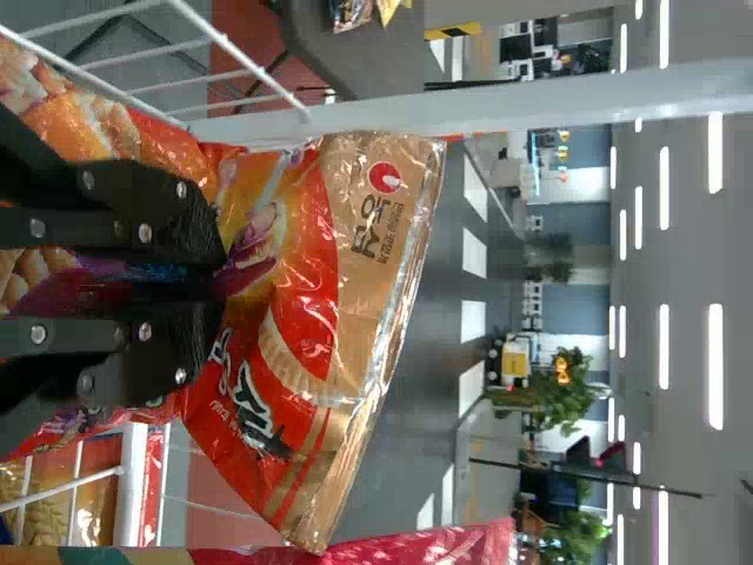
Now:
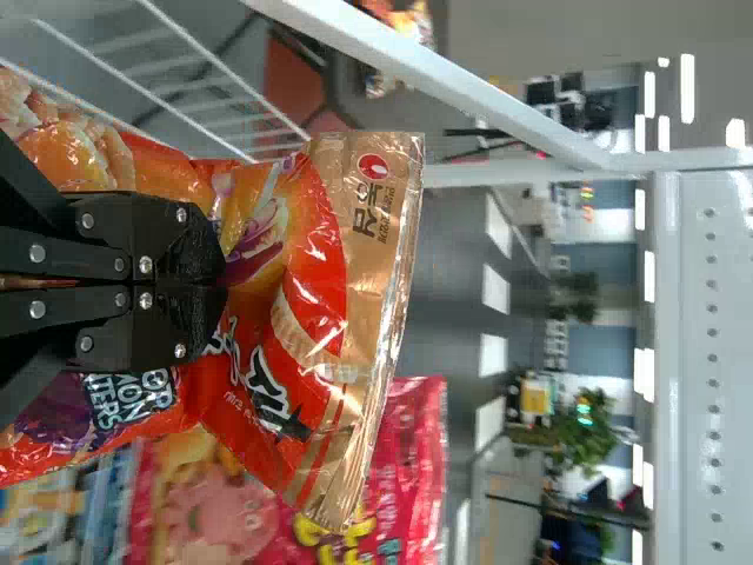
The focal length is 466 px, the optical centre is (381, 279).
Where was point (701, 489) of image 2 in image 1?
out of view
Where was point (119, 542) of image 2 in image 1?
out of view
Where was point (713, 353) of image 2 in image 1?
out of view
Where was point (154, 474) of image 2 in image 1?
out of view
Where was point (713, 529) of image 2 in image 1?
out of view
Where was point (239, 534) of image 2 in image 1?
out of view
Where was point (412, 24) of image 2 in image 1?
out of view
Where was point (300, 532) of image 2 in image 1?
out of view
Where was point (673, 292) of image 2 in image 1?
out of view
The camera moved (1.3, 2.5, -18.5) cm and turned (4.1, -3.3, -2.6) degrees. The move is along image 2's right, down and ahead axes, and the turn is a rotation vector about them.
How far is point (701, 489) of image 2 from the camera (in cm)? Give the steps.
Same point in image 1: out of view, so can't triangulate
Depth by eye ≈ 28.4 cm
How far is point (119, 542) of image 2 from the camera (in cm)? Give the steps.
Same point in image 1: out of view, so can't triangulate
Depth by eye ≈ 38.4 cm
